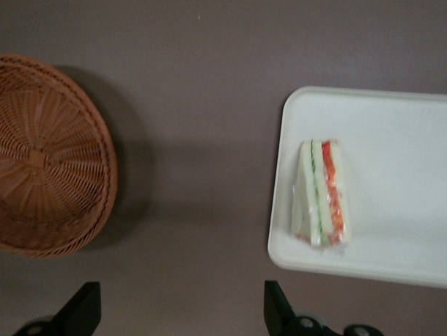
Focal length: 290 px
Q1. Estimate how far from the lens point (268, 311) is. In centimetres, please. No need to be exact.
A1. Point (268, 311) sits about 13 centimetres away.

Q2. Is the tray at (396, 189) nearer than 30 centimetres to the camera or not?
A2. No.

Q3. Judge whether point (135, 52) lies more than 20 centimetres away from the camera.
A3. Yes.

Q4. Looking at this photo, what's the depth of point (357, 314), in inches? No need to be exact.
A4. Maybe 18 inches.

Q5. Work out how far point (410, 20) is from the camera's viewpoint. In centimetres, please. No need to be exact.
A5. About 36 centimetres.

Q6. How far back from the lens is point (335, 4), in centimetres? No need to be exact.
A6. About 37 centimetres.

